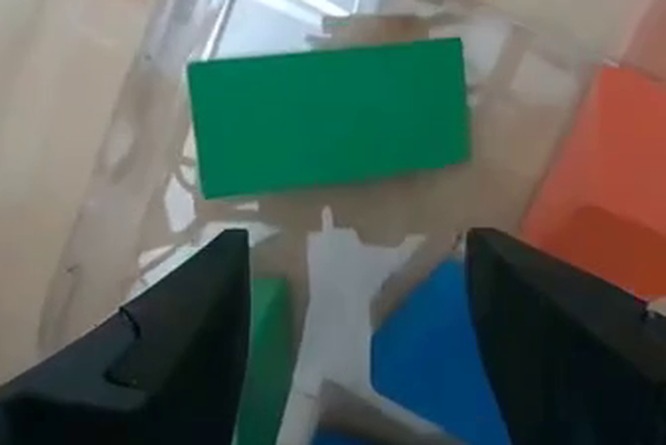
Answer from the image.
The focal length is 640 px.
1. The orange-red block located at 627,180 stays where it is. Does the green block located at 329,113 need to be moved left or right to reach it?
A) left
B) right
B
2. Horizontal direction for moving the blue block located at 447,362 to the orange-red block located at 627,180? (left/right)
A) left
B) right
B
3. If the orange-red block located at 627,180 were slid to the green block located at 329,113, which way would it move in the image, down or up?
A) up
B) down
A
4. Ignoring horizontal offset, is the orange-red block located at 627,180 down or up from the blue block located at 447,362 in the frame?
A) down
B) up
B
